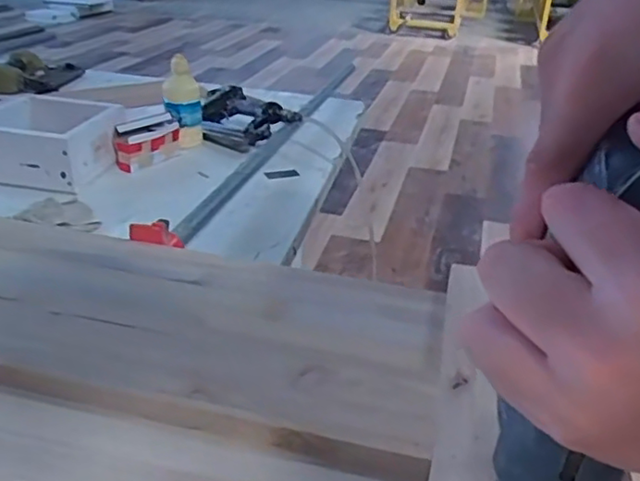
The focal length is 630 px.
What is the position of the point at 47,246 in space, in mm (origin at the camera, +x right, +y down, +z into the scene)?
(-298, 7, 685)

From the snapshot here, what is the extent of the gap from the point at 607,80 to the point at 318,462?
0.326 m

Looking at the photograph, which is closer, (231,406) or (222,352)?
(231,406)

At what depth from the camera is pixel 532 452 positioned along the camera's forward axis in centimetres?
24.3

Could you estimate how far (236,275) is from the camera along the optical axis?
665 millimetres

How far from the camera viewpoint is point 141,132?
109.3 cm

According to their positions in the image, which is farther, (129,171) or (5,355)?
(129,171)

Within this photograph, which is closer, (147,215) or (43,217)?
(43,217)

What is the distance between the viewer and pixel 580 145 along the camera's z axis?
0.775 feet

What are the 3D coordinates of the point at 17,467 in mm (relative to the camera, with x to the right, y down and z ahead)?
(-210, 157, 433)

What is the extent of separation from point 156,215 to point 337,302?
47.1 centimetres

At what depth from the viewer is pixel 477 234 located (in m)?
2.540

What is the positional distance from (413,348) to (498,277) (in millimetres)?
369

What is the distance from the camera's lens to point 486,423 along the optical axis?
0.468 meters

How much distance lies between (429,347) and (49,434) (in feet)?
1.042

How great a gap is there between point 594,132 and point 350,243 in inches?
83.04

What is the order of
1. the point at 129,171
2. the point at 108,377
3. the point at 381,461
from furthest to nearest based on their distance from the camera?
1. the point at 129,171
2. the point at 108,377
3. the point at 381,461

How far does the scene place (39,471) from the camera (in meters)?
0.430

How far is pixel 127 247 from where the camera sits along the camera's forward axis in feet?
2.303

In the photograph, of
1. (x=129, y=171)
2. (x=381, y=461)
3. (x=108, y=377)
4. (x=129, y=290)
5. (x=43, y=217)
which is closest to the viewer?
(x=381, y=461)

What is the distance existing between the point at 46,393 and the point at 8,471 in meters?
0.069

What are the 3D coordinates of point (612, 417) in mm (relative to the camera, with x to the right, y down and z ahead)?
(87, 52, 185)

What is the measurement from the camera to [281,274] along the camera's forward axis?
673mm
